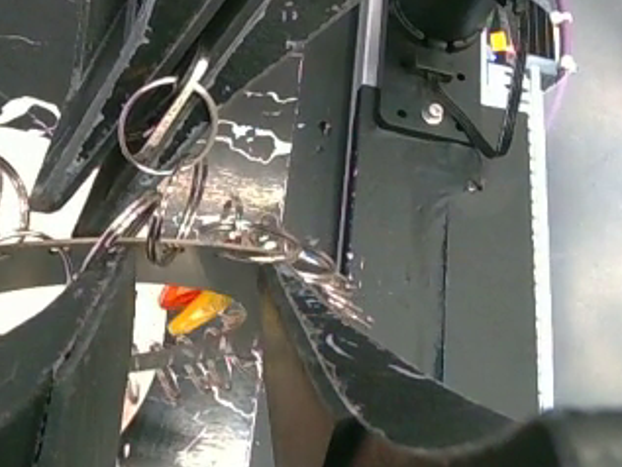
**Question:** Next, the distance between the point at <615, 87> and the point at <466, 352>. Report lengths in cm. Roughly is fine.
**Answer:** 25 cm

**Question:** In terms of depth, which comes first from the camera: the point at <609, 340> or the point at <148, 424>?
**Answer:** The point at <148, 424>

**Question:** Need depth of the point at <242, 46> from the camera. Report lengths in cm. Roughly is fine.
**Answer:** 13 cm

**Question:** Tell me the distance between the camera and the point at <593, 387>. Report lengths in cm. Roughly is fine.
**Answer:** 48 cm

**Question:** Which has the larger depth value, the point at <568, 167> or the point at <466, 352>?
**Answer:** The point at <568, 167>

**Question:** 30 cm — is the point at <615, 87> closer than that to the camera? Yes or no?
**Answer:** No

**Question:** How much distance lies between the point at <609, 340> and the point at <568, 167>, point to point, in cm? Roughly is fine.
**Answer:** 12 cm

